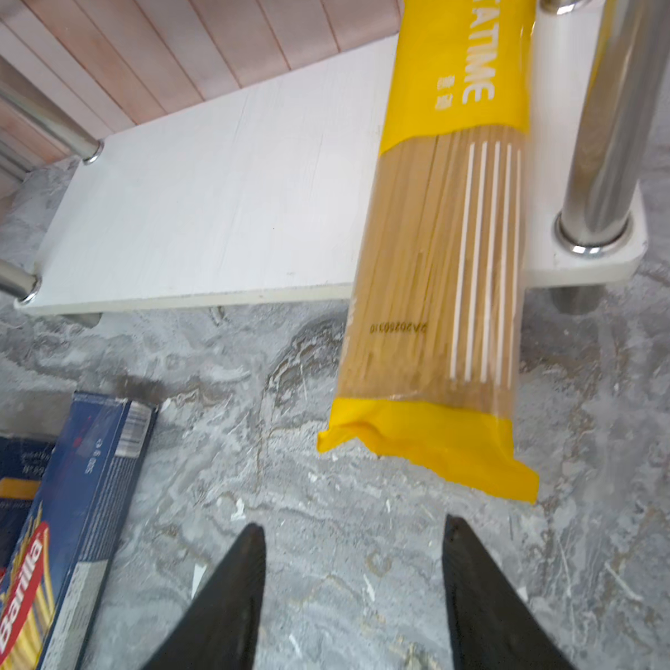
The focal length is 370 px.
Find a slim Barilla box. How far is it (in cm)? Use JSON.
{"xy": [55, 575], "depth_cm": 26.1}
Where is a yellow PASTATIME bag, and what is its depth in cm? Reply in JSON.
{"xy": [424, 401], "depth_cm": 15.1}
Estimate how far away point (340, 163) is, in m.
0.26
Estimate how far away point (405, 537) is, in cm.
21.9
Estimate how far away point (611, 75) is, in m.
0.11
